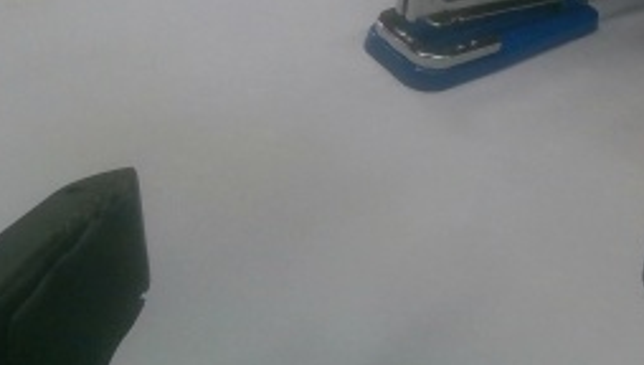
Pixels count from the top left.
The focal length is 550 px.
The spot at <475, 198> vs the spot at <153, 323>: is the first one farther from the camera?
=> Yes
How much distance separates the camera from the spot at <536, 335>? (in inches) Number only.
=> 6.8
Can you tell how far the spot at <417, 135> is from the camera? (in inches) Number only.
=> 9.4
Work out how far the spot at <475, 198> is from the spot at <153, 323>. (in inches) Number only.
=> 4.9
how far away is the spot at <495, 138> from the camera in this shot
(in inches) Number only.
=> 9.4
